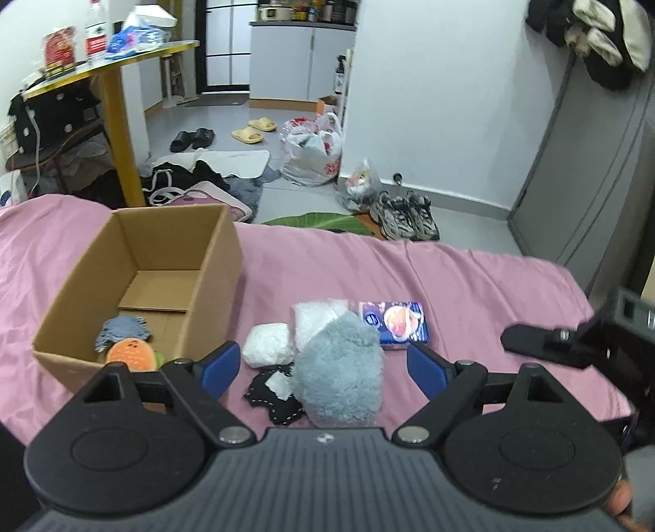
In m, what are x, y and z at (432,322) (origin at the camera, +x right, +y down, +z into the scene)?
(0.118, 0.054, 0.314)

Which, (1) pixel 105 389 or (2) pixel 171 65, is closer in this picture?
(1) pixel 105 389

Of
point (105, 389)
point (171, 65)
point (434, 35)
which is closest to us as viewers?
point (105, 389)

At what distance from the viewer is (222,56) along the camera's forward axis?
2.21m

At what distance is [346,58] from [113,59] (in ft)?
3.51

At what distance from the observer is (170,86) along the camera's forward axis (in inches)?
85.92

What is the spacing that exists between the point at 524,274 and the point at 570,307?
0.09 metres

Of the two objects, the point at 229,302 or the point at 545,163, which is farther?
the point at 545,163

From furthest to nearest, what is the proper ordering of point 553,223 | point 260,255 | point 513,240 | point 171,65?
1. point 171,65
2. point 513,240
3. point 553,223
4. point 260,255

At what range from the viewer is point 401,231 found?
1072 millimetres

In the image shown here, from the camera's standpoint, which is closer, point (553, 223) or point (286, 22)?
point (553, 223)

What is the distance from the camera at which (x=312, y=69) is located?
1895 millimetres

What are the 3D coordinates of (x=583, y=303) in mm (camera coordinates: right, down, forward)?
(403, 48, 342)

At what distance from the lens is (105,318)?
0.876ft

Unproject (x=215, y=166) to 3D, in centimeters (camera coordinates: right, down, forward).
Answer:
(-54.4, -53.3, 139.1)

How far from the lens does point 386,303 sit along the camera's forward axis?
317mm

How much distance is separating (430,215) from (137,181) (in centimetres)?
109.3

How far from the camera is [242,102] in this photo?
2.26m

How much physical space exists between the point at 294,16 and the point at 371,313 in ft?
8.21

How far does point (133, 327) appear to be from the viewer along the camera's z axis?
0.26 meters

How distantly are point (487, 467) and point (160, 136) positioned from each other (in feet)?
7.39

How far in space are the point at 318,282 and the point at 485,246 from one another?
110.2 centimetres

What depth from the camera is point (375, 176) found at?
3.790 feet
